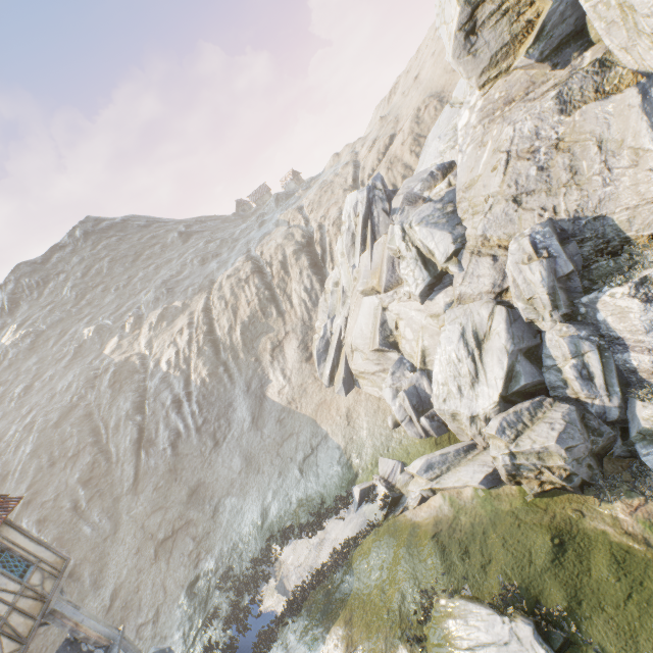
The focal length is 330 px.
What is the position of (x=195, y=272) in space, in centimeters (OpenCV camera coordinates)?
(-2488, -1017, 6197)

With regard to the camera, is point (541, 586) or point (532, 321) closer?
point (541, 586)

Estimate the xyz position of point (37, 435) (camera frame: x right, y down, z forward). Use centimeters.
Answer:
(-3607, 1355, 4072)

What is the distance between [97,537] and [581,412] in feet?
119

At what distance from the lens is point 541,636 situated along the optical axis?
29.2 ft

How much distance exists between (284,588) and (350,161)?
5218 cm

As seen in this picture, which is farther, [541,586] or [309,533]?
[309,533]

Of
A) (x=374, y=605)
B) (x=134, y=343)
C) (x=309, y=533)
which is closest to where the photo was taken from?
(x=374, y=605)

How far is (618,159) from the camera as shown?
1199cm

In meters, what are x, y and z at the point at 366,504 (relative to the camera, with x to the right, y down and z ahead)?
(2.24, 9.89, 18.14)

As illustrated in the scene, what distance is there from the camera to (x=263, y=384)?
1283 inches

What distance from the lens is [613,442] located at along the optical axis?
12070 mm

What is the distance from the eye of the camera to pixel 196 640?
18.5 meters

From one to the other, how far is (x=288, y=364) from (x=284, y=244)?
20090mm

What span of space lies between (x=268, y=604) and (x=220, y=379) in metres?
21.8

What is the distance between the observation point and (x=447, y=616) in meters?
10.6

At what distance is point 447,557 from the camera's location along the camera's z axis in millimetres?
12352

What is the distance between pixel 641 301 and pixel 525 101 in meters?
10.6

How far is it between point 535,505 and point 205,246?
7487 centimetres

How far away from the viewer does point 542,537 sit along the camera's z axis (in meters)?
11.0

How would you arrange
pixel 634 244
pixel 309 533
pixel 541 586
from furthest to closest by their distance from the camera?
pixel 309 533 > pixel 634 244 > pixel 541 586

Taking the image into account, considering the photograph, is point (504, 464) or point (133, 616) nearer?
point (504, 464)

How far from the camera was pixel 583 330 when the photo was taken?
1270 cm
